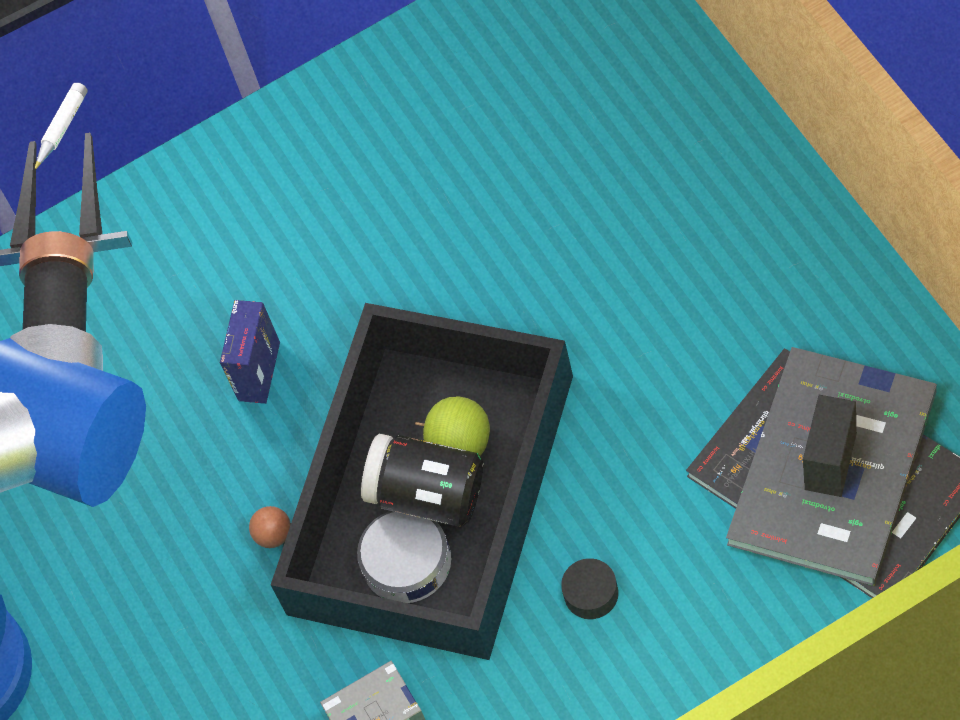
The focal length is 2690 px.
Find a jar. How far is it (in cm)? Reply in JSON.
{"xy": [422, 479], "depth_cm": 246.7}
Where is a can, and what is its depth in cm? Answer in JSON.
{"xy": [404, 557], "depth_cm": 249.8}
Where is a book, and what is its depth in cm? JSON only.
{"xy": [871, 478], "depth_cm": 247.6}
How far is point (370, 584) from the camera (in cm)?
250.3
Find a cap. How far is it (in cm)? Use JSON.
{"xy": [589, 588], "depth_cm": 247.3}
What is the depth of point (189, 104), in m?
3.804
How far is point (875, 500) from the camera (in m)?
2.465
